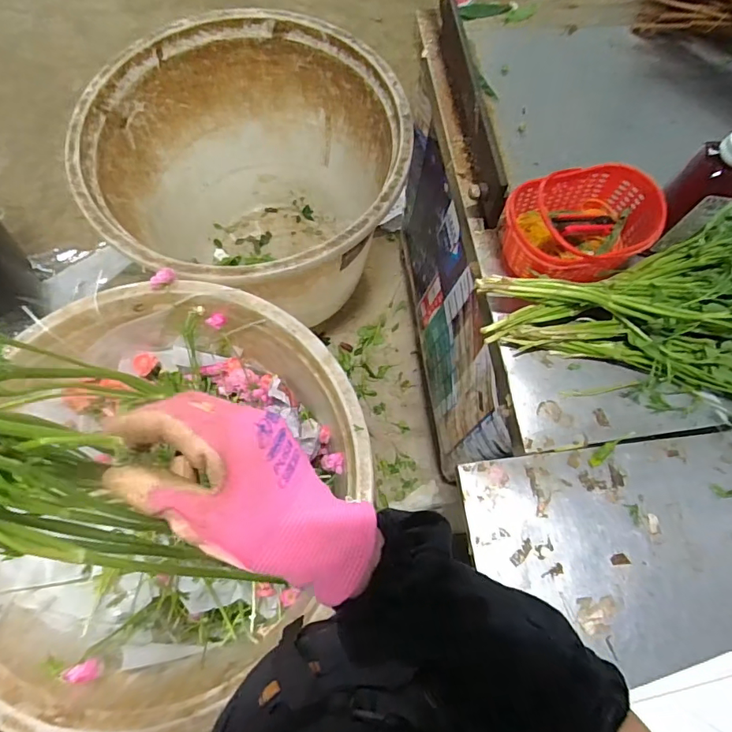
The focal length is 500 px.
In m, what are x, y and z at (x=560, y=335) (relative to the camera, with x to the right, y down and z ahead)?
(0.258, -0.040, 0.661)

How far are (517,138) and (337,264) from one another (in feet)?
1.632

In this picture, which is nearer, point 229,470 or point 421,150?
point 229,470

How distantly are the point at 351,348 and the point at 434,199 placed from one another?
0.532m

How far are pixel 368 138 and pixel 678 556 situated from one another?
1190 mm

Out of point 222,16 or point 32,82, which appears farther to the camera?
point 32,82

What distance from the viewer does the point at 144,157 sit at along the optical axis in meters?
1.310

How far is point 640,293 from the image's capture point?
0.644 meters

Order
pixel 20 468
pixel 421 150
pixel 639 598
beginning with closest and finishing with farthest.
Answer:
pixel 20 468
pixel 639 598
pixel 421 150

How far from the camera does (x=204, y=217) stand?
1.615m

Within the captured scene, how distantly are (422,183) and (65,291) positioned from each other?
45.48 inches

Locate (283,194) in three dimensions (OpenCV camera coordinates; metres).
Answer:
(-0.290, -0.603, 1.750)

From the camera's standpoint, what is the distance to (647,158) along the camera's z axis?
0.942 metres

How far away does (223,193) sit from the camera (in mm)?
1602

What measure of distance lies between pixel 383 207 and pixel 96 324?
0.617 m

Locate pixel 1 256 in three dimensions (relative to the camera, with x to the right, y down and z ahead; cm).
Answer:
(-91.5, -27.4, 125.1)

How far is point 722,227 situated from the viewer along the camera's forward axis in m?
0.705

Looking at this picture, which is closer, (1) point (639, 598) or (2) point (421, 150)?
(1) point (639, 598)

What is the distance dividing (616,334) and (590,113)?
0.429 m

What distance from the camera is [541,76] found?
86.5cm

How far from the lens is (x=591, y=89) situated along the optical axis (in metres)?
0.861

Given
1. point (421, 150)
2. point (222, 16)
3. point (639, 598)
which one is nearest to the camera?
point (639, 598)

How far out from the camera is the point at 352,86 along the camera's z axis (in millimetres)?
1286
